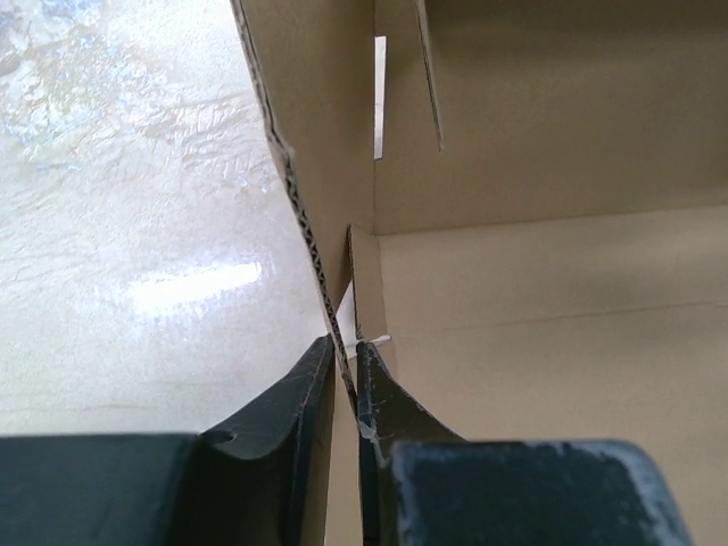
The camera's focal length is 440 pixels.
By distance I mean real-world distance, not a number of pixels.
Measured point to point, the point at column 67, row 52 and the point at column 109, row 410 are 20.5 cm apart.
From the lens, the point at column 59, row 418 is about 24.0 cm away.
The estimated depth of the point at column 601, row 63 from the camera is 18.0 cm.
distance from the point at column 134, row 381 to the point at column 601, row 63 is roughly 27.5 cm
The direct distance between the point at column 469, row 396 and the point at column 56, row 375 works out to 22.9 cm.
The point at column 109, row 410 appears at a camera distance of 24.2 cm.
